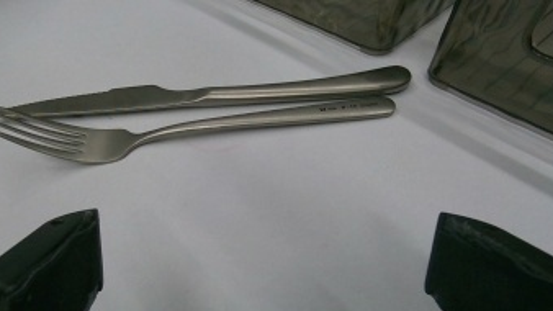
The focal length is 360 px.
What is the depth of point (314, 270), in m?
0.131
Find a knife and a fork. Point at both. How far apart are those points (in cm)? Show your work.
Knife: pixel (382, 81), depth ≈ 18.3 cm
Fork: pixel (76, 143), depth ≈ 18.4 cm
Gap in the image plane ≈ 16.1 cm
Depth gap = 18.4 − 18.3 = 0.1 cm
Total distance = √(gap in the image plane² + depth gap²) = √(16.1² + 0.1²) = 16.1 cm
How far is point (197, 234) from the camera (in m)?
0.146
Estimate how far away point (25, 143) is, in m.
0.187
